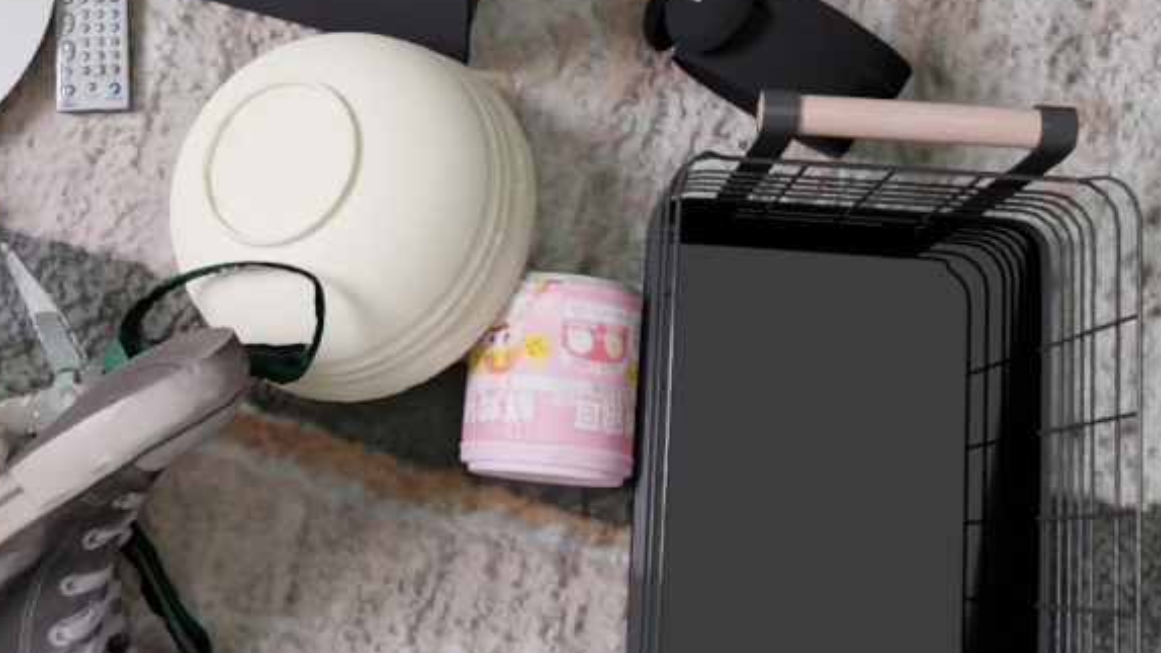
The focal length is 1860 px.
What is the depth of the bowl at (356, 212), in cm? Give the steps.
Endpoints: (167, 212), (537, 212)
Real size ≈ 14.3 cm
Size in pixels = 537 − 167 = 370 px
Depth = focal length × real size / size in pixels = 1860 × 14.3 / 370 = 71.9 cm
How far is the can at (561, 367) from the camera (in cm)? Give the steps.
Endpoints: (550, 273), (550, 484)
Real size ≈ 8.3 cm
Size in pixels = 484 − 273 = 211 px
Depth = focal length × real size / size in pixels = 1860 × 8.3 / 211 = 73.2 cm
